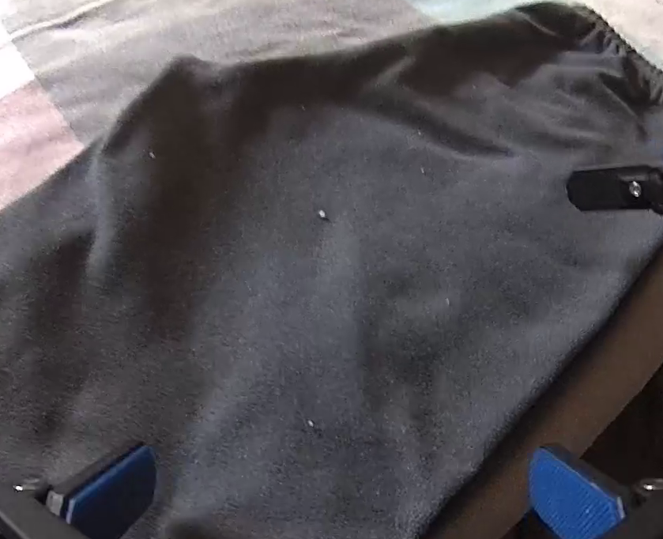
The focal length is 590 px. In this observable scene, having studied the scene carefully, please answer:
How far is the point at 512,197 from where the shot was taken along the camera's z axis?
0.229 metres

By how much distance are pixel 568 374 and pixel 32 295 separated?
0.175m

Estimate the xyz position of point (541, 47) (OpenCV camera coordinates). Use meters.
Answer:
(0.120, -0.129, 0.308)

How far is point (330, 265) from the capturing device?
0.192 m

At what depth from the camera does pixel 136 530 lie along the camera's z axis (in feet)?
0.443

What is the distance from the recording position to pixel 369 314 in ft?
0.601

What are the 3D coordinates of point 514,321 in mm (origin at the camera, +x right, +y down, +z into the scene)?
(62, 17, 193)

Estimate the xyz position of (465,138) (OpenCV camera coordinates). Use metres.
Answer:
(0.057, -0.057, 0.246)

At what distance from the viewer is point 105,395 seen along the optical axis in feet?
0.500

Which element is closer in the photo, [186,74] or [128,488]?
[128,488]

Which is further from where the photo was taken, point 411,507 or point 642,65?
point 642,65

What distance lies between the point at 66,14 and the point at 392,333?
0.240 m

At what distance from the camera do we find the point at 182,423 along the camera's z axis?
0.153 meters

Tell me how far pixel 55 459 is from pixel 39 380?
0.023 meters

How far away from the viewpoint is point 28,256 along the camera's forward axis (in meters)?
0.168

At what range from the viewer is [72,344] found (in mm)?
158

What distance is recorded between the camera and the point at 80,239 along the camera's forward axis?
0.177 metres

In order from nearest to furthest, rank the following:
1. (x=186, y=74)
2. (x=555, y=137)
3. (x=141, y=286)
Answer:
(x=141, y=286) → (x=186, y=74) → (x=555, y=137)

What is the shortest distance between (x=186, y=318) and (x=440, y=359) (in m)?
0.079

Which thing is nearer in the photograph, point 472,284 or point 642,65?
point 472,284

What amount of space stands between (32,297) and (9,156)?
0.256ft

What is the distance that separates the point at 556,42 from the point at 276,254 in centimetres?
23.6

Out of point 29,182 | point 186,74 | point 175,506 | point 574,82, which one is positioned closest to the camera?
point 175,506
